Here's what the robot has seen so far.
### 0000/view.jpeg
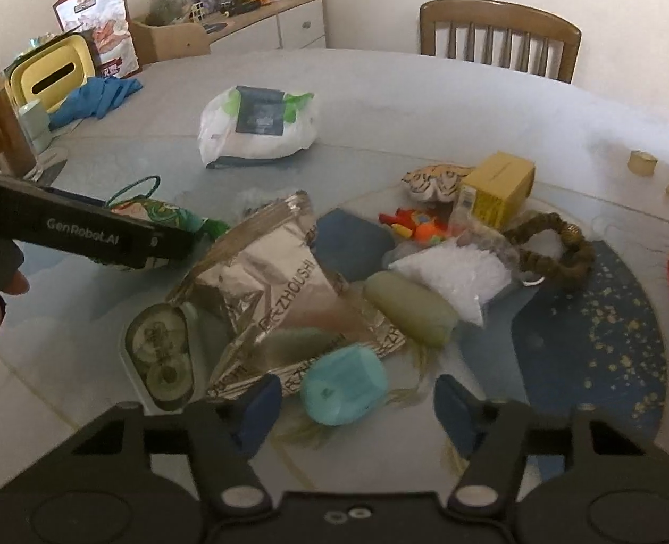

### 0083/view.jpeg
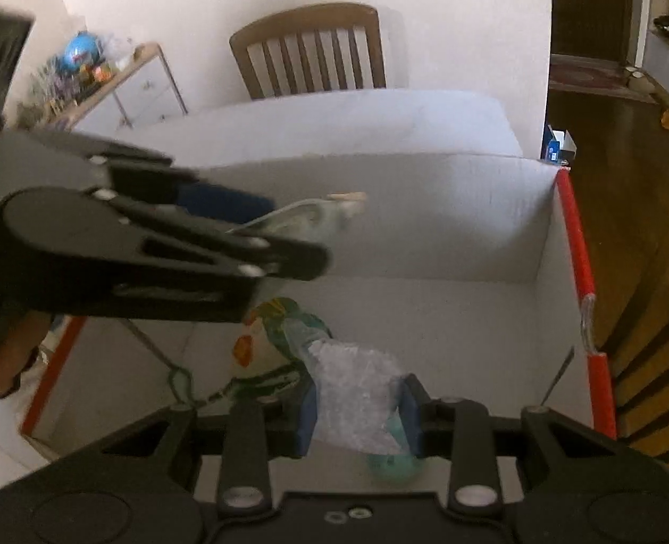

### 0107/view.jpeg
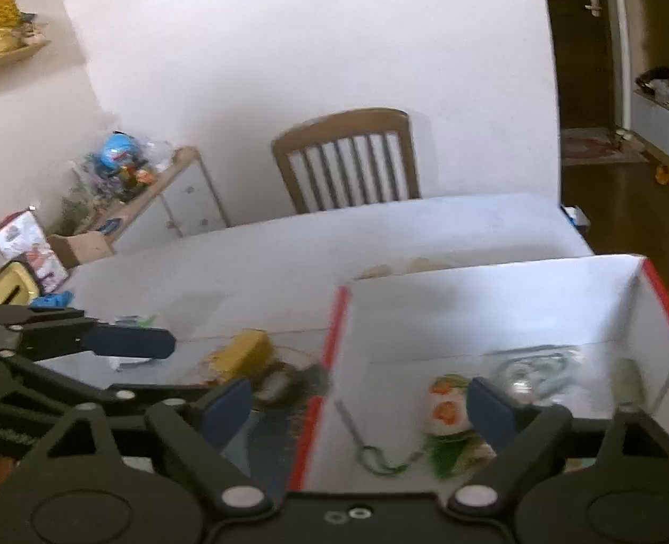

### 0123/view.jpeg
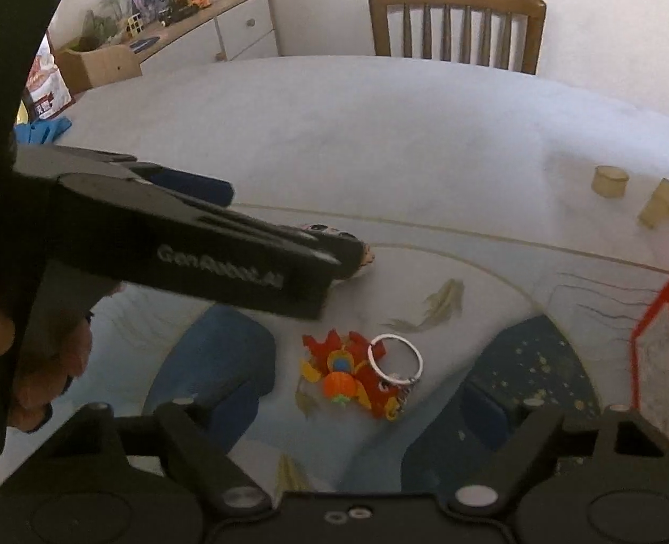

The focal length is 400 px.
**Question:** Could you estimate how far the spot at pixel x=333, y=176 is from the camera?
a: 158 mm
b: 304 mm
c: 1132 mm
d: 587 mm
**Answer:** b

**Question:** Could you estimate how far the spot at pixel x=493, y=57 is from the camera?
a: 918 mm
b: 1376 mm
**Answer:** a

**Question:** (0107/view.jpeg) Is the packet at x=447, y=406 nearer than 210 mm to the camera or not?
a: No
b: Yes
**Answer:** a

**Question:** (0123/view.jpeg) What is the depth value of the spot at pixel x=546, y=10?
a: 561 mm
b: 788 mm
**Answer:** b

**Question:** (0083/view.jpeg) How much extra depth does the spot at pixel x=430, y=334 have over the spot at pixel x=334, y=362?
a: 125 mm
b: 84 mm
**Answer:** a

